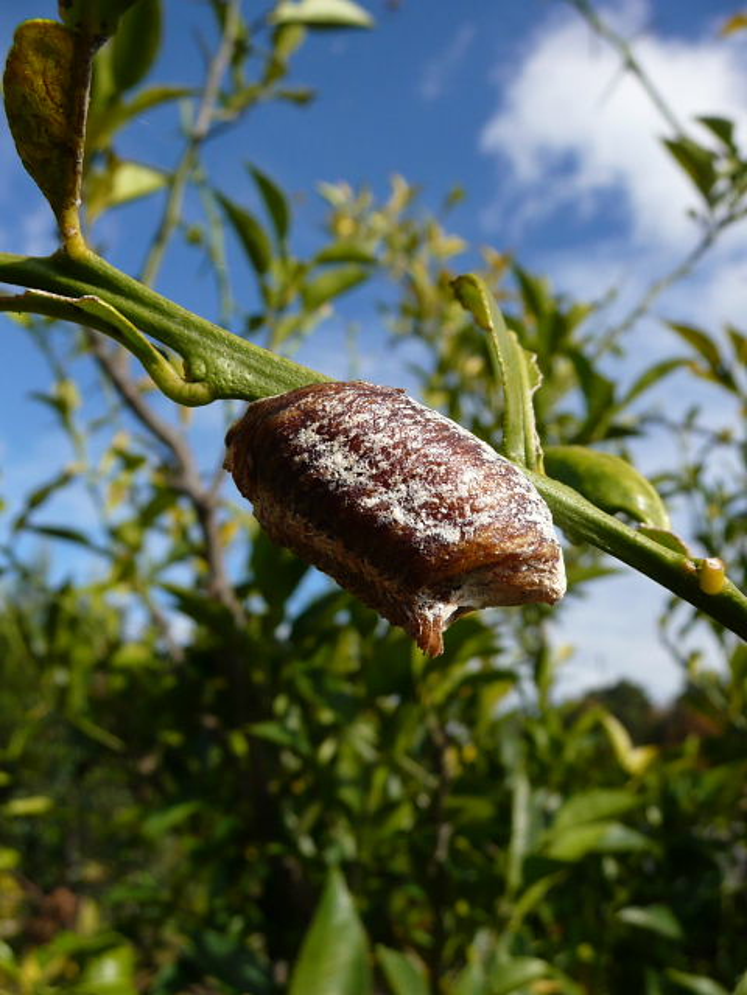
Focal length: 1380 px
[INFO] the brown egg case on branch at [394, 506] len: 28 millimetres
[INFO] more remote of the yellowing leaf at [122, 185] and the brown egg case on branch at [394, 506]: the yellowing leaf
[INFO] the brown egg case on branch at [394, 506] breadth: 15 millimetres
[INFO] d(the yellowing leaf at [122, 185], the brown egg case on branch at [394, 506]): 158 millimetres
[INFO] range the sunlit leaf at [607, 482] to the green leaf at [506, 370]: 13 millimetres
